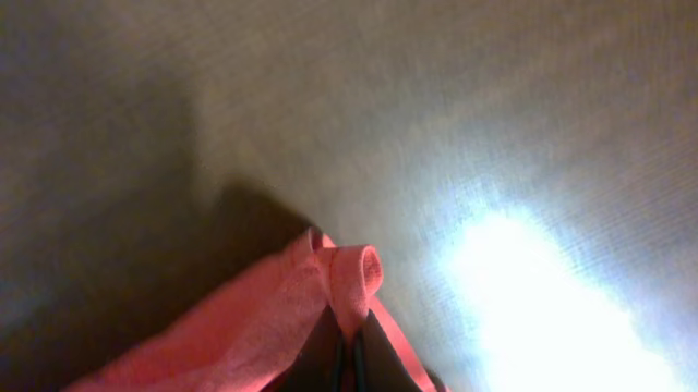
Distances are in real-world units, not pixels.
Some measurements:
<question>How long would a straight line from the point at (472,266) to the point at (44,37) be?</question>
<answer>Straight line: 7.9 inches.</answer>
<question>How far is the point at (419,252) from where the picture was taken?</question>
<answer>I'd estimate 6.8 inches.</answer>
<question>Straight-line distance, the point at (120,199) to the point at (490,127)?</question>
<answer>I'd say 6.3 inches.</answer>
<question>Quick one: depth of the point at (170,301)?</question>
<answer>It's 6.2 inches away.</answer>
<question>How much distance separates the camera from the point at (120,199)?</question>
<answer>Roughly 5.6 inches from the viewpoint.</answer>
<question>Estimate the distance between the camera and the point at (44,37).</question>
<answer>I'd say 4.9 inches.</answer>
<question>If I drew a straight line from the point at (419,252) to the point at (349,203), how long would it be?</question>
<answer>About 1.7 inches.</answer>
